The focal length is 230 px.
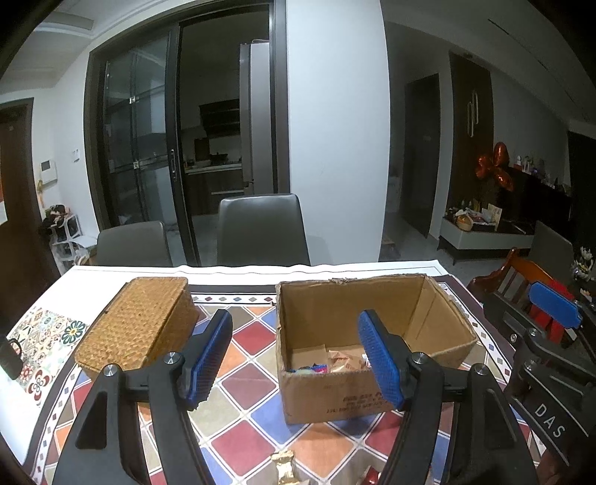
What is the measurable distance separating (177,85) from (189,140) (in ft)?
7.80

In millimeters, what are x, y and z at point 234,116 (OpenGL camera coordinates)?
(-902, 2021, -2880)

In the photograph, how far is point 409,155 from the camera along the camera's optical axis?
9.401 feet

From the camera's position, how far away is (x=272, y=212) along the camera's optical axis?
99.7 centimetres

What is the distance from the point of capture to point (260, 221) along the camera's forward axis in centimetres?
99.3

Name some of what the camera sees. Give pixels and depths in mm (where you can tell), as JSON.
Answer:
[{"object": "tabletop", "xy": [261, 358], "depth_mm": 369}, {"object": "cardboard box", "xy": [335, 396], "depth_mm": 206}, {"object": "woven basket", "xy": [138, 325], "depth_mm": 302}, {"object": "gold-wrapped snack", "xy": [284, 463]}]

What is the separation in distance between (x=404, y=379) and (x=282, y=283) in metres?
0.25

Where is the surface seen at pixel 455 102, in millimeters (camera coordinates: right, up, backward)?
(1653, 1556, -1532)

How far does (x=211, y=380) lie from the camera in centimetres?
7.9

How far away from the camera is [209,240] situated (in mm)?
2596

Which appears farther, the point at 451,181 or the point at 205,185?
the point at 205,185

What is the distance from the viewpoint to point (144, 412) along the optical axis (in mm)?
239

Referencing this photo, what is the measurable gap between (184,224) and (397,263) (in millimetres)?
1398

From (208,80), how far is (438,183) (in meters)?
3.47

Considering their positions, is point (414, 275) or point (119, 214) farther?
point (119, 214)

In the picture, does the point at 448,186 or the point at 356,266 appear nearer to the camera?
the point at 356,266

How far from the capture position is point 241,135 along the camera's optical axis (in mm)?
1370

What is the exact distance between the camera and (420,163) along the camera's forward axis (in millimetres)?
2601
